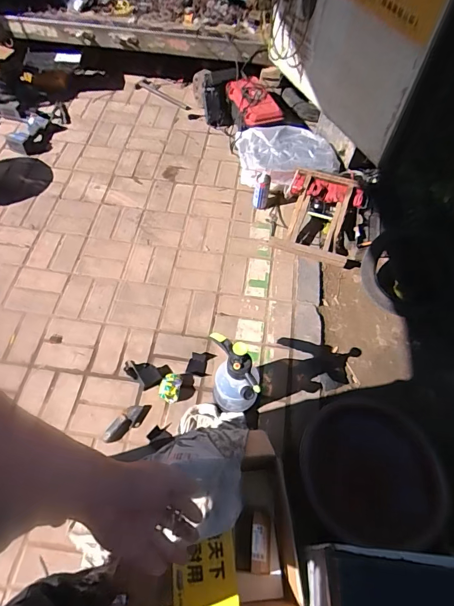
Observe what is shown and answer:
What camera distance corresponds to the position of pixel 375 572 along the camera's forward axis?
0.645 m

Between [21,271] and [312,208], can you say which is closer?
[21,271]

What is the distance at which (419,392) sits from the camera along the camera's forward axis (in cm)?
130.1

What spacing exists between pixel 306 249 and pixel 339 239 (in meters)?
0.170

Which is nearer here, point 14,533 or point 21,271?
point 14,533

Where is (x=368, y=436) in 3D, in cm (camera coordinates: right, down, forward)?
(42.0, 39.9, 112.9)

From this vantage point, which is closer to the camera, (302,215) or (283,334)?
(283,334)

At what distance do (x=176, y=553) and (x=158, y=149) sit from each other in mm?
1783

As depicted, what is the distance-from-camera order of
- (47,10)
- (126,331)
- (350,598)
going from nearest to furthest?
(350,598), (126,331), (47,10)

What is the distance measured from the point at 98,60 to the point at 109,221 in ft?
3.918

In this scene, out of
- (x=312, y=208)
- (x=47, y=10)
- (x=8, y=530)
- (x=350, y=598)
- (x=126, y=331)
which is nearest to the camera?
(x=350, y=598)

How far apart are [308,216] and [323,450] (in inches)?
39.10

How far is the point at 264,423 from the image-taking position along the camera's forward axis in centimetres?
121.7

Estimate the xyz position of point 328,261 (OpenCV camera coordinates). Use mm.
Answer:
(423, -174, 1584)

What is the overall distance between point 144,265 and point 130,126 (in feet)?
3.230

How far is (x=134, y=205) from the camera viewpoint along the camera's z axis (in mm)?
1725

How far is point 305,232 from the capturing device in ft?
5.603

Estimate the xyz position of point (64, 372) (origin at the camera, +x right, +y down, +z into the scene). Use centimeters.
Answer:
(-56.2, 23.9, 131.1)

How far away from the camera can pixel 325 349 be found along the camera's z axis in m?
1.389

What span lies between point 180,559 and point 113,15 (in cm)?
247.2

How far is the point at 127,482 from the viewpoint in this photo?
0.366 metres

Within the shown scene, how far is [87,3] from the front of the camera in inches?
81.94

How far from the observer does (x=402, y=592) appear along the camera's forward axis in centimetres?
63.1
